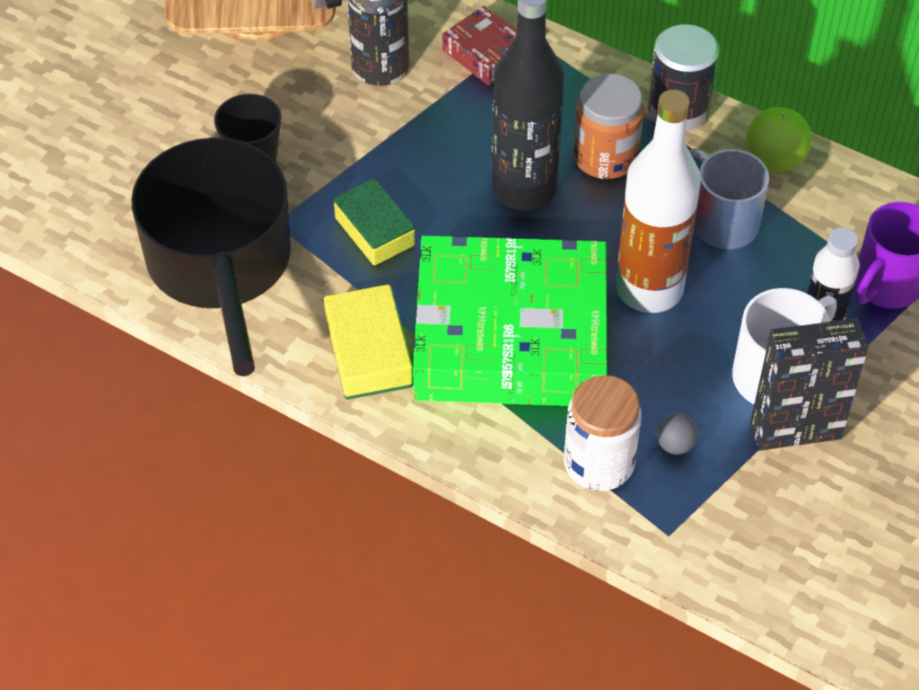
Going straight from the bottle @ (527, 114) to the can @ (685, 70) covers 0.23 meters.
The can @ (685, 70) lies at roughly 2.24 meters from the camera.
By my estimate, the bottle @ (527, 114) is 2.12 meters from the camera.
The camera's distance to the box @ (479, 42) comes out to 2.37 meters.
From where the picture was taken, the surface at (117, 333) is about 3.29 meters away.
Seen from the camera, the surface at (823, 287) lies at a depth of 2.09 meters.
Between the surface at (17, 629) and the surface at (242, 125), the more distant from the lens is the surface at (17, 629).
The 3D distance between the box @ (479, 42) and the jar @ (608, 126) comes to 0.24 meters.
